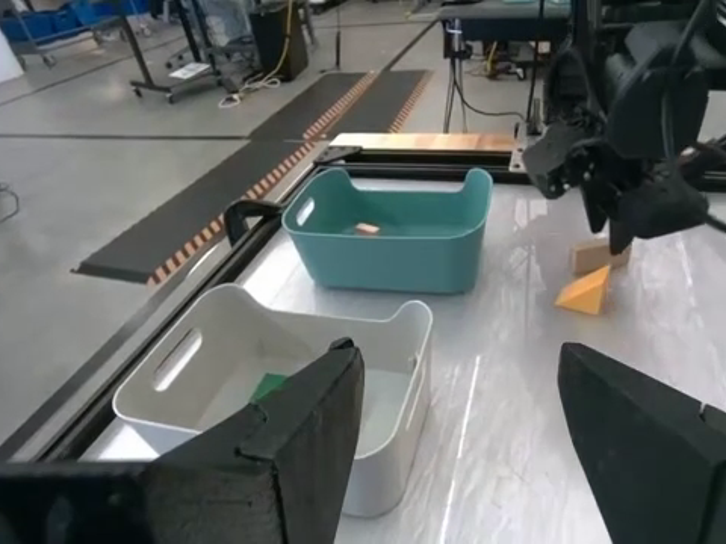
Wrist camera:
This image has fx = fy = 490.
Robot, how far are your fingertips from the orange block at pixel (581,296)?
[A] 0.862 meters
[B] 4.113 meters
[C] 1.883 meters
[D] 0.395 meters

D

Does the end effector need a leftward or rightward shift to align with the teal bin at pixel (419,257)?
[A] right
[B] left

B

Would moving the gripper 0.9 meters in its pointing direction leave it still before the teal bin?
[A] Yes
[B] No

B

